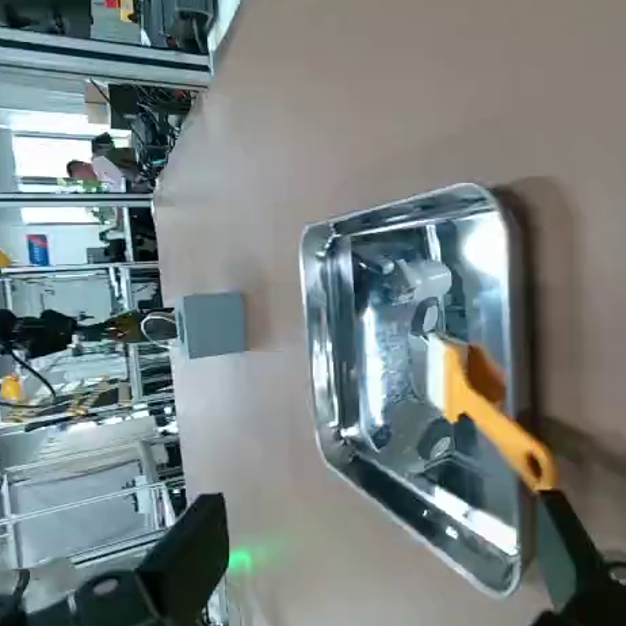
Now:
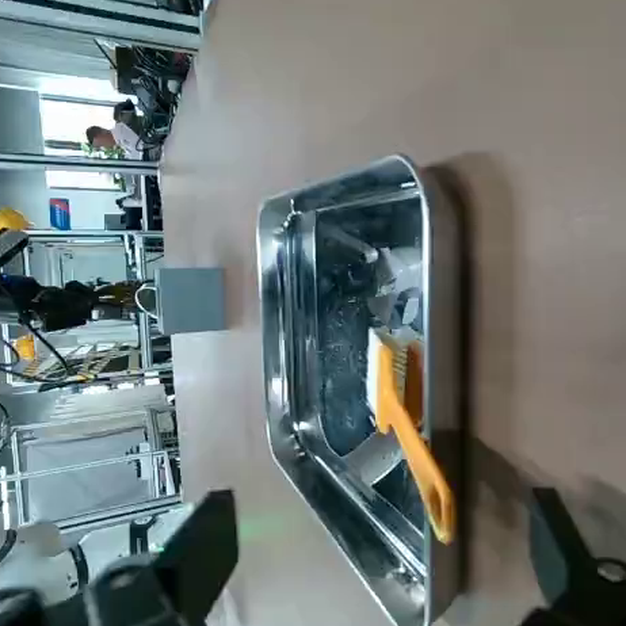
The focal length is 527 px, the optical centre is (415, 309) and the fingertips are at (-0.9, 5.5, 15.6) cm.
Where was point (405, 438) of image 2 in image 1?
[486, 418]
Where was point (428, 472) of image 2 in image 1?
[519, 440]
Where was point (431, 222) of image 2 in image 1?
[506, 236]
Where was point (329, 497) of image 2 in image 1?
[386, 490]
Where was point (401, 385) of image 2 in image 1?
[469, 379]
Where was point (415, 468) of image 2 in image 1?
[501, 442]
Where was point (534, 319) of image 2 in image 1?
[602, 311]
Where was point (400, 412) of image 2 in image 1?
[475, 399]
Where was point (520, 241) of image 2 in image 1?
[585, 250]
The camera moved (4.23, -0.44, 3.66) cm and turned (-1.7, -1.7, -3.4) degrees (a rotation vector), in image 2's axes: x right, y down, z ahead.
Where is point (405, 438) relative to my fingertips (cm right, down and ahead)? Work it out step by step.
In image 1: (486, 418)
Lens distortion: small
Corrected for the turn = (486, 418) rotated by (1.7, 1.7, 3.4) degrees = (495, 407)
Shift in x = 495 - 405 = 90 px
Pixels from centre = 495 - 415 = 80 px
Depth = (focal length × move right - pixels from centre × move ahead) / shift = (527 × 4.23 - 80 × 3.66) / 90 = (2229.21 - 292.8) / 90 = 1936.41 / 90 = 21.5 cm
Right of the camera = (x - centre x) × depth / focal length = (405 - 415) × 21.5 / 527 = -0.4 cm
Down from the camera = (y - centre y) × depth / focal length = (438 - 309) × 21.5 / 527 = 5.3 cm
From the fingertips = (right, down, depth) - fingertips = (-0.4, 5.3, 21.5) - (-0.9, 5.5, 15.6) = (0.5, -0.2, 5.9) cm
Between the fingers? no
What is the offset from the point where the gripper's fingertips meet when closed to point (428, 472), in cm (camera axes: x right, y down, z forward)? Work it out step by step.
In image 1: (519, 440)
Lens distortion: small
Corrected for the turn = (519, 440) rotated by (1.7, 1.7, 3.4) degrees = (527, 431)
Shift in x = 527 - 428 = 99 px
Pixels from centre = 527 - 415 = 112 px
Depth = (focal length × move right - pixels from centre × move ahead) / shift = (527 × 4.23 - 112 × 3.66) / 99 = (2229.21 - 409.92) / 99 = 1819.29 / 99 = 18.4 cm
Right of the camera = (x - centre x) × depth / focal length = (428 - 415) × 18.4 / 527 = 0.5 cm
Down from the camera = (y - centre y) × depth / focal length = (472 - 309) × 18.4 / 527 = 5.7 cm
From the fingertips = (right, down, depth) - fingertips = (0.5, 5.7, 18.4) - (-0.9, 5.5, 15.6) = (1.4, 0.2, 2.8) cm
Between the fingers? no
